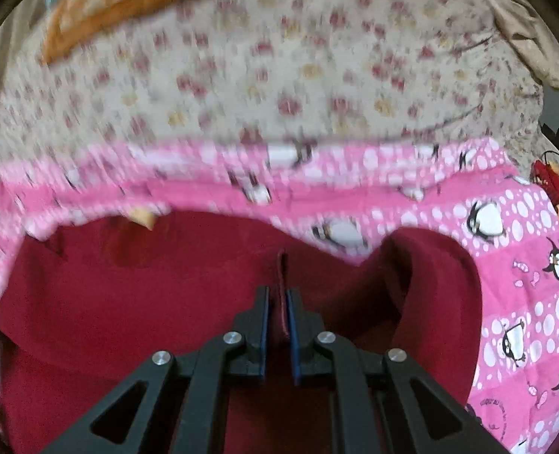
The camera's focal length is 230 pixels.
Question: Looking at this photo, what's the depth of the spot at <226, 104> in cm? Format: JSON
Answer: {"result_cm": 24.0}

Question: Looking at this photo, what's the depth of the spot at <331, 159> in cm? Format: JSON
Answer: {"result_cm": 23.8}

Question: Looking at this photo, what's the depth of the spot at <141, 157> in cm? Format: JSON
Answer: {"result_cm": 23.7}

